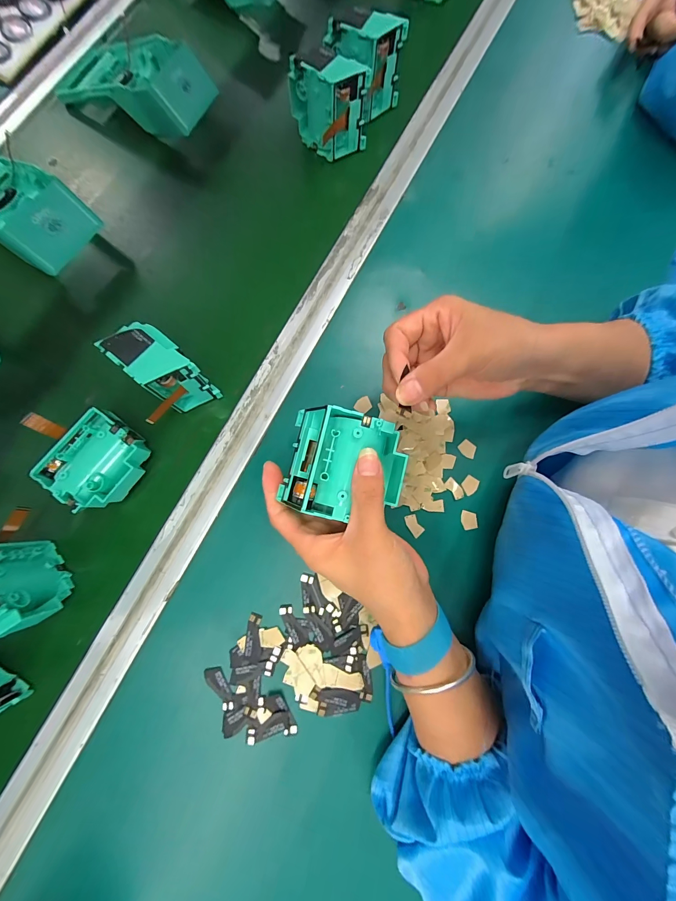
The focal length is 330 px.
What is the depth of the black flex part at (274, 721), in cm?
26.8
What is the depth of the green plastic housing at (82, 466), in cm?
29.3
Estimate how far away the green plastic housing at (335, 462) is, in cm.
23.1
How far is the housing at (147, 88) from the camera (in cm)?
37.5
